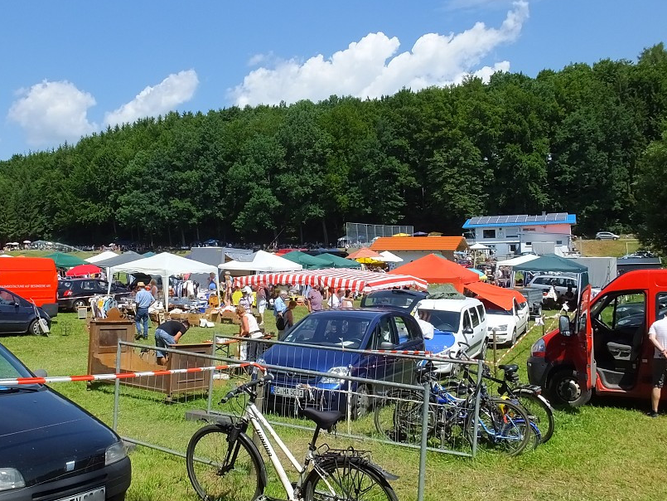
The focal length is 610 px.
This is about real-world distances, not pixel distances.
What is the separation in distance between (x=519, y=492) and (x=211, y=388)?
3.60 meters

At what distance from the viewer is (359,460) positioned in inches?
167

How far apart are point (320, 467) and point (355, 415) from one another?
54.0 inches

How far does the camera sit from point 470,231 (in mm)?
69821

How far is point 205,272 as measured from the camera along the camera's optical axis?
27411mm

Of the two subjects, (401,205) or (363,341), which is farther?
(401,205)

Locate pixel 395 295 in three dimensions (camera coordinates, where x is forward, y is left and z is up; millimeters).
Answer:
(18232, -1844, -1356)

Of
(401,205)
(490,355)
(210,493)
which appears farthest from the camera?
(401,205)

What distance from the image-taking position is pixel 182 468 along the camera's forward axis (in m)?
6.09

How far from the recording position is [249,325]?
45.5 feet

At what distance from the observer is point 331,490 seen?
4370 mm

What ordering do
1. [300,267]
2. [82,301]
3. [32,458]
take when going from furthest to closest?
[300,267] → [82,301] → [32,458]

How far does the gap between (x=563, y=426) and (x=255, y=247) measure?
72.2 m

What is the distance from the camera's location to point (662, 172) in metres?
38.6

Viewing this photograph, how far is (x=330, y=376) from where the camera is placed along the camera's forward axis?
5.24 metres

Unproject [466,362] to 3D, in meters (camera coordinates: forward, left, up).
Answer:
(7.06, -1.52, -1.30)

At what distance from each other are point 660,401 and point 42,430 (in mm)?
9099

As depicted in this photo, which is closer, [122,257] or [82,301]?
[82,301]

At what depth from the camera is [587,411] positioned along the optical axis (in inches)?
375

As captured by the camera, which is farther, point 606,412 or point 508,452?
point 606,412

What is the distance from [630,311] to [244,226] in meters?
70.5

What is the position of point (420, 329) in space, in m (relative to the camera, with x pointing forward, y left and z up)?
(11.41, -1.62, -1.48)

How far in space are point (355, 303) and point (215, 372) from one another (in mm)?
18075
